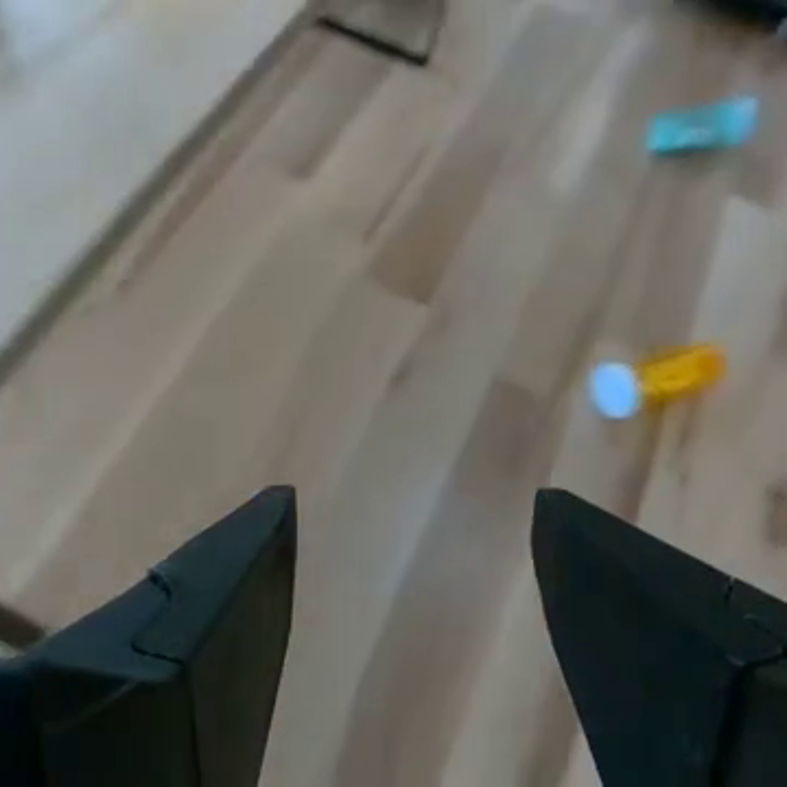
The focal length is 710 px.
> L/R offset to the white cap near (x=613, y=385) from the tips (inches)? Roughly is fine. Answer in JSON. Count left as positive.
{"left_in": -4}
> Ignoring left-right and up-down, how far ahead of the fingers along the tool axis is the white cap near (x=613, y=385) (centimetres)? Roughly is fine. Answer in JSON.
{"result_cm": 23}
